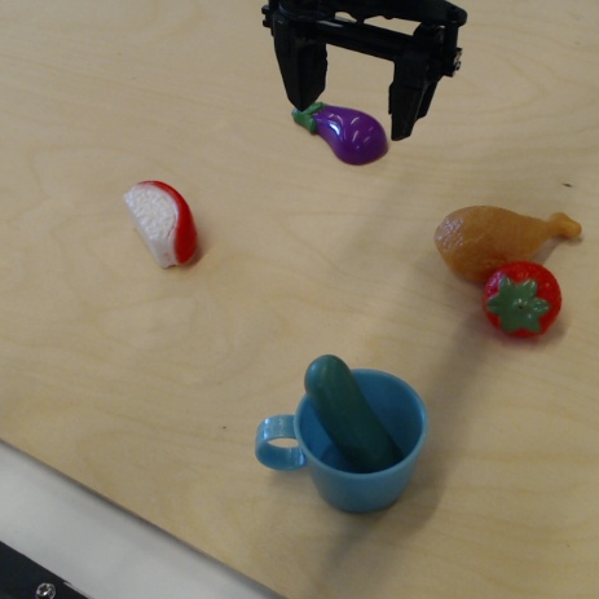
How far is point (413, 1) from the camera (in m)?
0.353
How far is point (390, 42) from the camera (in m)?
0.365
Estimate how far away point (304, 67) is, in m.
0.394
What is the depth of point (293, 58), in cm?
38.4
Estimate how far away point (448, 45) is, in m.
0.354
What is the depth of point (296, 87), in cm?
39.7
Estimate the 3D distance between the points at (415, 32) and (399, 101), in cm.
3.2
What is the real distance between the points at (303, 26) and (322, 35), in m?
0.010
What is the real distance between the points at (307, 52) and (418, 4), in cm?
7.0
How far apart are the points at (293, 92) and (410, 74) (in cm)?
7.0
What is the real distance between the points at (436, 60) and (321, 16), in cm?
6.4
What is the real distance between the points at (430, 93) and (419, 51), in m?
0.040
